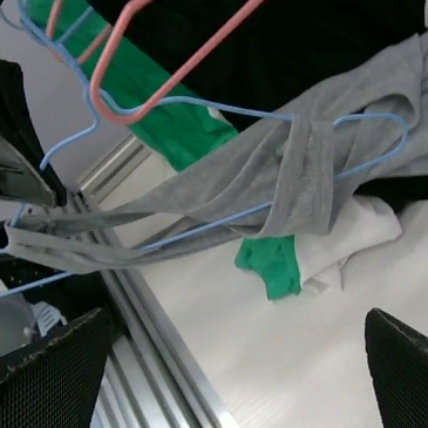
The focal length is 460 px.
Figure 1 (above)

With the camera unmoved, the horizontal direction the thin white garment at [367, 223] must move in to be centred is left.
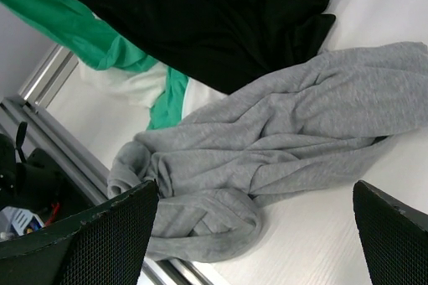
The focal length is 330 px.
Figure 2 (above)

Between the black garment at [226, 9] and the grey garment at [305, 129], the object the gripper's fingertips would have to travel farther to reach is the black garment.
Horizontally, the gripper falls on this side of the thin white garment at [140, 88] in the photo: right
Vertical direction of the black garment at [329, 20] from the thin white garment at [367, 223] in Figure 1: up
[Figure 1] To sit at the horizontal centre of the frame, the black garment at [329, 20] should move left.
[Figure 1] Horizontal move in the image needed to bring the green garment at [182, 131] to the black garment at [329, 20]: right.
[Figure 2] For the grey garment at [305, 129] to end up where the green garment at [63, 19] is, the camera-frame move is 0.31 m to the left, 0.15 m up and 0.07 m forward.
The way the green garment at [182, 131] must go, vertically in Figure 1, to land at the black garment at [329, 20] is up.
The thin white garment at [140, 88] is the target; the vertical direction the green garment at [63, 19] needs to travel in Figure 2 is down.
